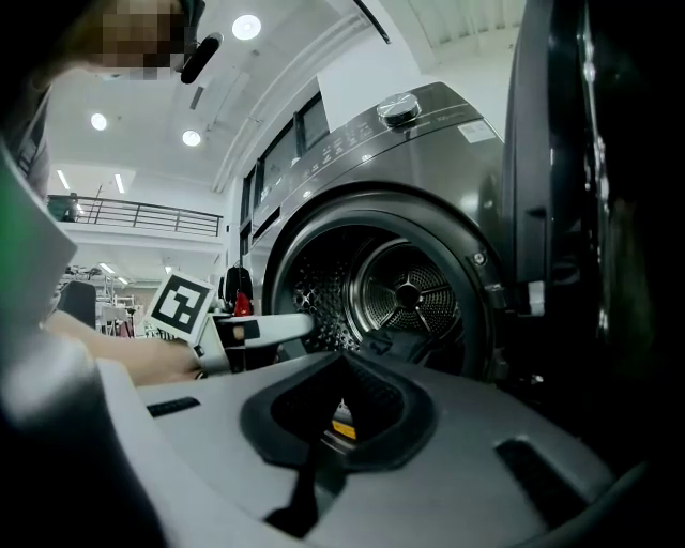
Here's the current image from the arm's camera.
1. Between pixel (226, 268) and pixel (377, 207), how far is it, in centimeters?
485.7 cm
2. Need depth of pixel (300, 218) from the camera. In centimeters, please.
30.0 cm
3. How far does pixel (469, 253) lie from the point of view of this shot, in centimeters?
14.3 cm
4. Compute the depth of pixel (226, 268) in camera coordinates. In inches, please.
152.3 in
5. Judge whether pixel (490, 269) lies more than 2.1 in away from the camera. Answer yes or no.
Yes
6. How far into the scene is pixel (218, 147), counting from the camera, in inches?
139.7 in
